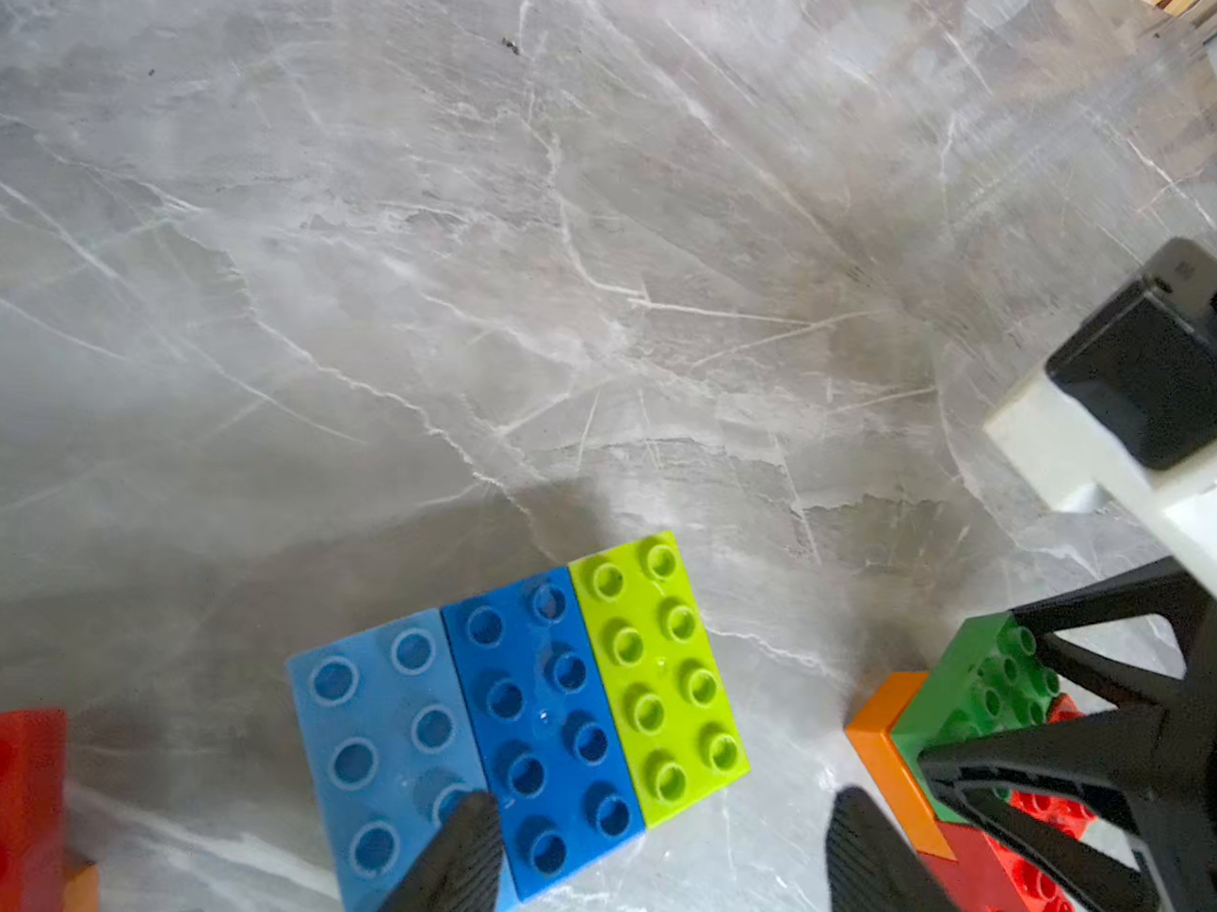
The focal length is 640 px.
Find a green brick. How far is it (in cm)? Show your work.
Pixel: (652, 650)
Edge pixels: (608, 695), (713, 661)
Size in pixels = √((713 − 608)² + (695 − 661)²) = 110 px
Physical size ≈ 3.0 cm
Depth = focal length × physical size ÷ size in pixels = 640 × 3.0 ÷ 110 = 17.5 cm
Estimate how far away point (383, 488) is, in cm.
18.4
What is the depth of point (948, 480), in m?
0.285
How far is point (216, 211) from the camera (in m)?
0.185
